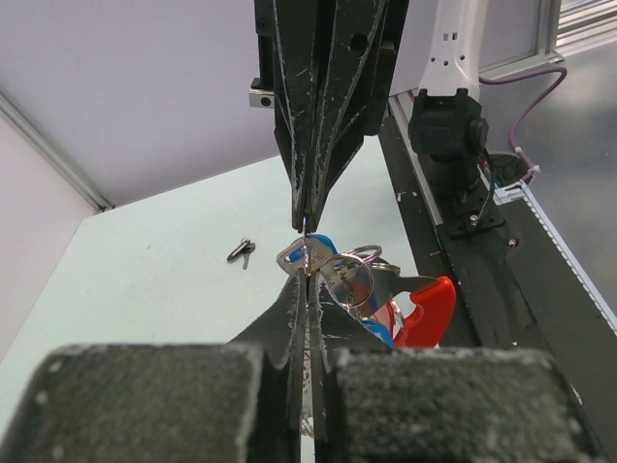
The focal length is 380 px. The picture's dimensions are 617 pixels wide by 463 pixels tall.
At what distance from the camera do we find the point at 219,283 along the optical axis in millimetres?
585

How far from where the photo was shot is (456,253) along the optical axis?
477mm

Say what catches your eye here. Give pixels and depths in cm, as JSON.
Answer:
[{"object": "red strap", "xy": [425, 308], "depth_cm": 18.6}, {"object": "blue cap", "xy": [301, 255], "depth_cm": 17.4}]

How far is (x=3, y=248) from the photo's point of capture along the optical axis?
0.690m

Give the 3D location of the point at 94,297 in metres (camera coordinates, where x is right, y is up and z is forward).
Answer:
(-0.378, -0.117, 0.668)

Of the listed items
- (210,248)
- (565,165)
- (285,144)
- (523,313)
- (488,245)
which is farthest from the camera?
(210,248)

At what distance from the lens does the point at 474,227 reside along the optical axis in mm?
485

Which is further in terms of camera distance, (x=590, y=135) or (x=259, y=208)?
(x=259, y=208)

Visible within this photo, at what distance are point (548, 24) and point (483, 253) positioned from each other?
499mm

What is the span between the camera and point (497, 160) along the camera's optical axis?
0.564m

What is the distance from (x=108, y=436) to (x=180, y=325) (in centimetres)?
56.4

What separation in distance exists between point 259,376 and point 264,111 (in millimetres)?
813

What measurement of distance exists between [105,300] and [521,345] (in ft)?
2.065

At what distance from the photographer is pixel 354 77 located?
0.534 ft

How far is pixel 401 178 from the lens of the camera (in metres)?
0.622

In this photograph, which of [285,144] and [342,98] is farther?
[285,144]

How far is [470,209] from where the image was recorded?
0.505 metres

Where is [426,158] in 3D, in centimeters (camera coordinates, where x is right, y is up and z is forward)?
(18.4, 11.3, 58.9)
